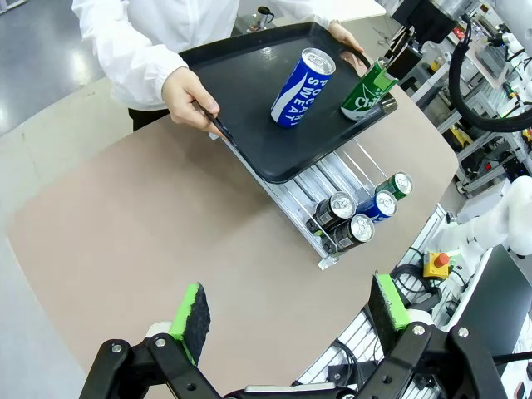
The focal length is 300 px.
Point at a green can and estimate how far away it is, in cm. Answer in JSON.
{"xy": [400, 184], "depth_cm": 56.4}
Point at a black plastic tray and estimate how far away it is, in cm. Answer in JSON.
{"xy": [244, 70], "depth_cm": 53.4}
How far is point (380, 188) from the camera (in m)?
0.609
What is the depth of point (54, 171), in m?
1.331
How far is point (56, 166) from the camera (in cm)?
134.5
